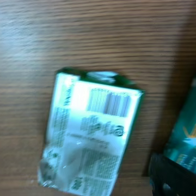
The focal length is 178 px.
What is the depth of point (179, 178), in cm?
6.9
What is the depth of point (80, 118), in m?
0.114
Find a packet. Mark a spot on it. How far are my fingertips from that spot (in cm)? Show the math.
Where the fingertips would meet: at (70, 161), depth ≈ 9.5 cm
Packet: at (90, 130), depth ≈ 11.7 cm
Ahead = object depth - fingertip depth = 11.7 - 9.5 = 2.2 cm
Right of the fingertips ≈ 1.3 cm
Down from the fingertips ≈ -1.2 cm
Distance = √(ahead² + right² + down²) = √(2.2² + 1.3² + (-1.2)²) = 2.8 cm
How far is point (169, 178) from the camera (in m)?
0.076
